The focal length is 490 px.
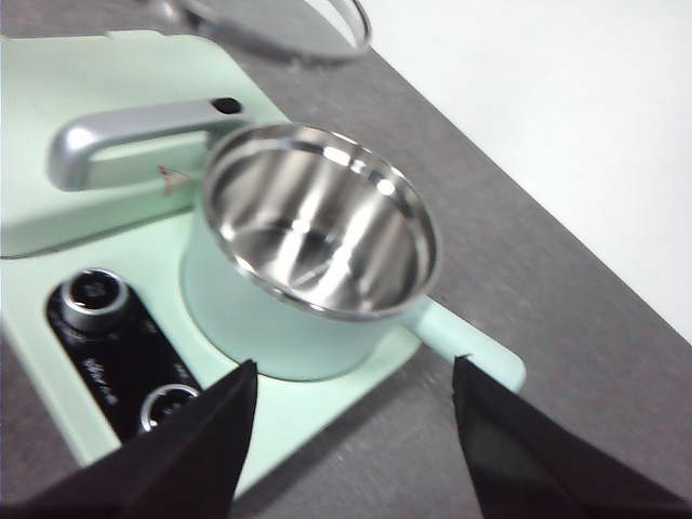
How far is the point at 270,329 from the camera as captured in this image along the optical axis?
0.28 m

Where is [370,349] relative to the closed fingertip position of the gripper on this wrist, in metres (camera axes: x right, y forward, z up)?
(0.010, 0.211, -0.034)

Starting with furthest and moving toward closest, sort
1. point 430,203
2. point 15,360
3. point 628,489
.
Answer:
1. point 430,203
2. point 15,360
3. point 628,489

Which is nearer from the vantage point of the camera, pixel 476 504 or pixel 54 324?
pixel 54 324

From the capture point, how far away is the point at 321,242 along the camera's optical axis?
36.4cm

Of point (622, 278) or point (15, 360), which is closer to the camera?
point (15, 360)

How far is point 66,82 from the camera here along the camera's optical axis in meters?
0.35

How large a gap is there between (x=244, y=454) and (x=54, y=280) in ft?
0.80

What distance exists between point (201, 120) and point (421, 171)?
0.37m

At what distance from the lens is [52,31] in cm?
52.0

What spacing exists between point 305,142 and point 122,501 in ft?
0.96

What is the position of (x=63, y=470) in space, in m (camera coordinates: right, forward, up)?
(-0.170, 0.286, -0.125)

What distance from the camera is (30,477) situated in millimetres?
277

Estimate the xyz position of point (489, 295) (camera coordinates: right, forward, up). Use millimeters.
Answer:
(150, 544, -42)

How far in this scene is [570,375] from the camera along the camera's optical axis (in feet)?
1.69

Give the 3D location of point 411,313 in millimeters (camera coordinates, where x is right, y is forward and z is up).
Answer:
(37, 318, -36)

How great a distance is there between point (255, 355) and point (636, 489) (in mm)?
254

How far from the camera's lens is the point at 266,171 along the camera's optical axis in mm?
336

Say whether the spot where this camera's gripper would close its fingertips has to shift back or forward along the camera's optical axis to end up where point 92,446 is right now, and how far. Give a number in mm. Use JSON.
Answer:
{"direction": "forward", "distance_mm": 127}

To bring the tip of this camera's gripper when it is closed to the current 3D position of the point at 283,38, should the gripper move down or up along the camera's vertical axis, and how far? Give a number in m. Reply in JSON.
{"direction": "up", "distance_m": 0.161}

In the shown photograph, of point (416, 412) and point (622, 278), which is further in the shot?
point (622, 278)

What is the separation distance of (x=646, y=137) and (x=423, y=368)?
42.5 cm

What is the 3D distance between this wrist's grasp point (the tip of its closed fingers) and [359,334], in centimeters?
16.4

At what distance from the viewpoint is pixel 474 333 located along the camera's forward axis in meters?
0.32

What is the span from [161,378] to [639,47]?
631 mm

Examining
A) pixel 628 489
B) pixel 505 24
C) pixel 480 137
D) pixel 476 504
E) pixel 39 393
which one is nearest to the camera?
pixel 628 489

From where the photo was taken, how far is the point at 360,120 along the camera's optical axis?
0.66 meters
